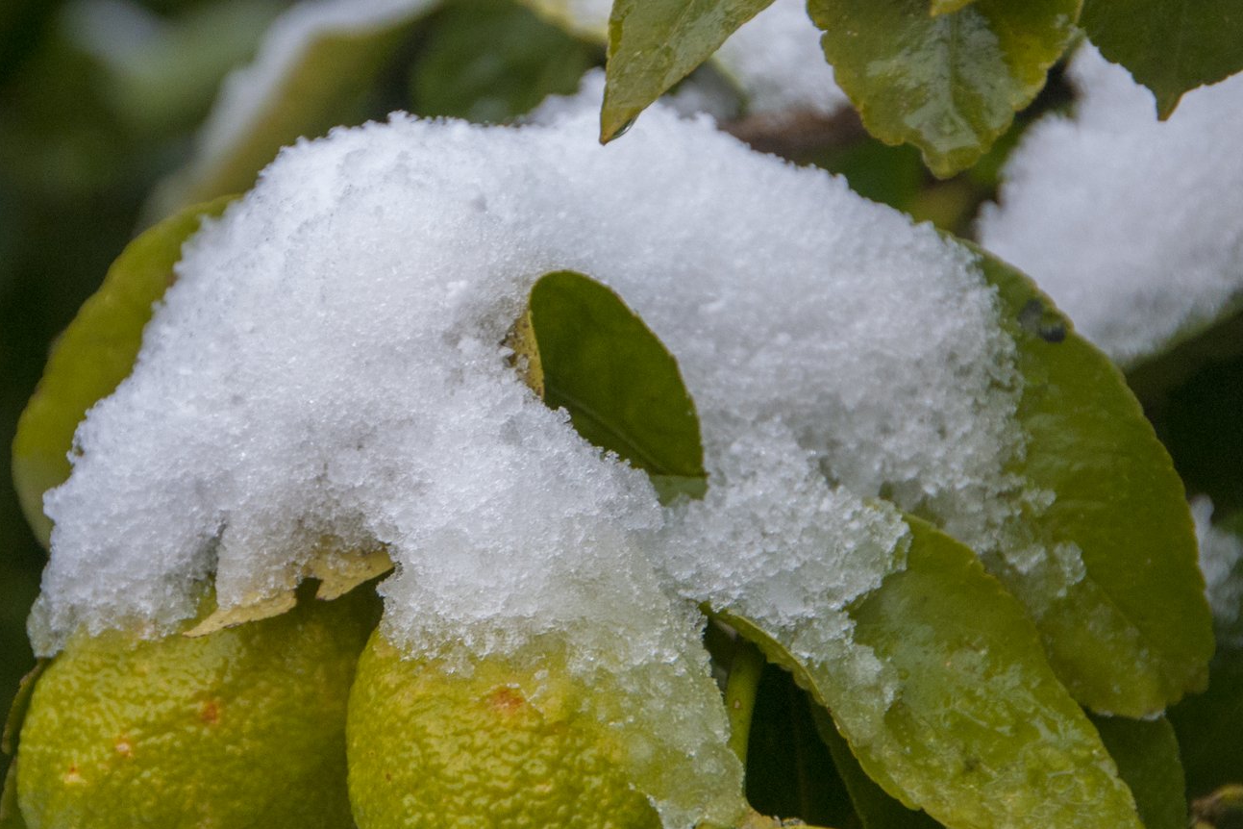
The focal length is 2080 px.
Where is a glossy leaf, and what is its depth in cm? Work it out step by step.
Pixel: (1102, 519)
Edges: (981, 251), (1153, 714)
Span in pixels = √((1153 − 981)² + (714 − 251)²) = 494 px
True span ≈ 8.6 cm
Depth = focal length × true span ÷ span in pixels = 2080 × 8.6 ÷ 494 = 36.2 cm
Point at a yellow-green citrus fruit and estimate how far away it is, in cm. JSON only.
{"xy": [501, 821], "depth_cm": 33.2}
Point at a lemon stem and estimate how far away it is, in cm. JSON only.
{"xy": [740, 737], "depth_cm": 34.4}
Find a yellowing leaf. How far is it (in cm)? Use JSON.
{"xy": [976, 717], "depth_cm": 34.5}
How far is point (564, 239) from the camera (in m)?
0.381
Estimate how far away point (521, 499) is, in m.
0.355
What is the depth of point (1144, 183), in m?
0.428
